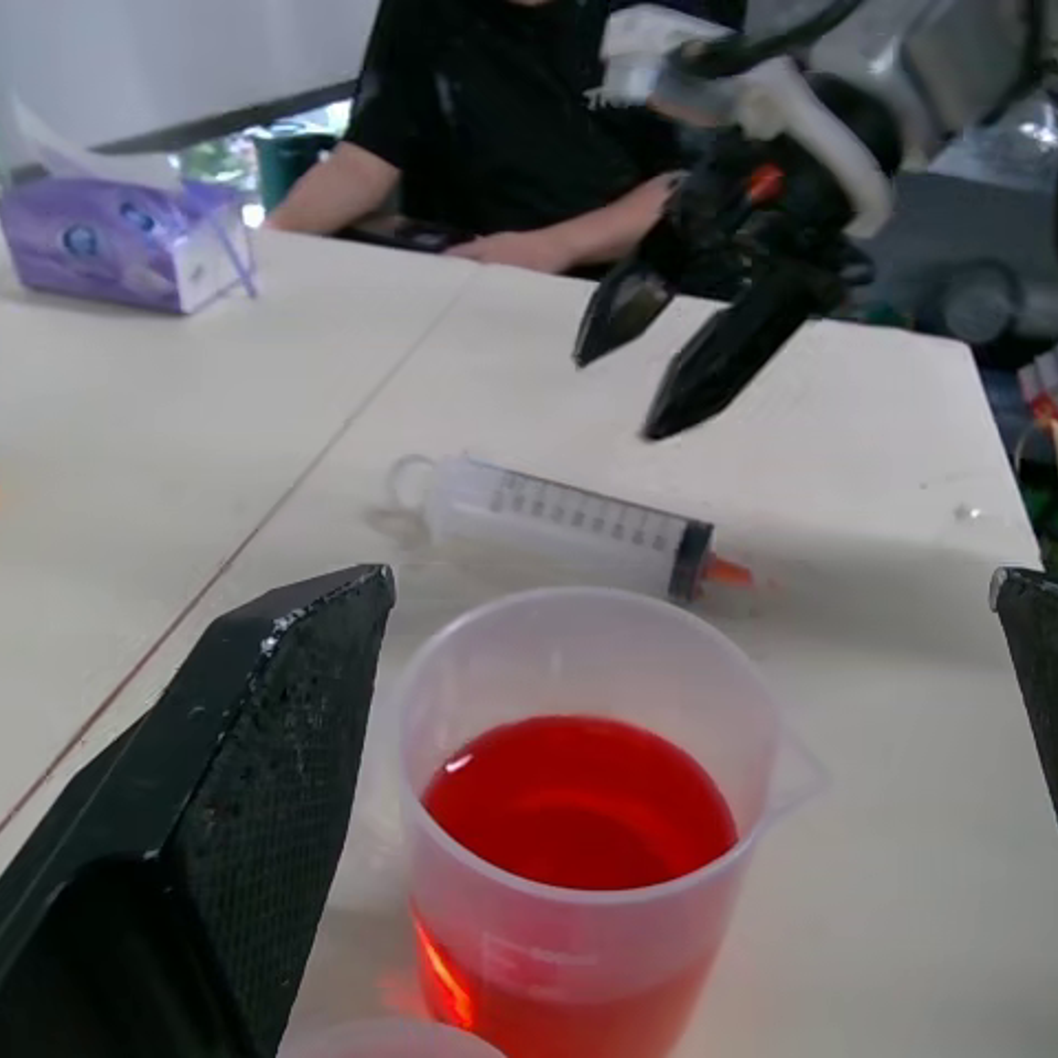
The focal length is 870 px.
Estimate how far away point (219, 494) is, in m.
0.413
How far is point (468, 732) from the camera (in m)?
0.238
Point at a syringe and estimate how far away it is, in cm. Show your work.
Pixel: (627, 545)
Endpoints: (391, 486), (751, 572)
Apparent size = √((751 − 391)² + (572 − 486)²) = 370 px
Real size ≈ 18.2 cm
Depth = focal length × real size / apparent size = 870 × 18.2 / 370 = 42.8 cm
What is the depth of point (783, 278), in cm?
29.4
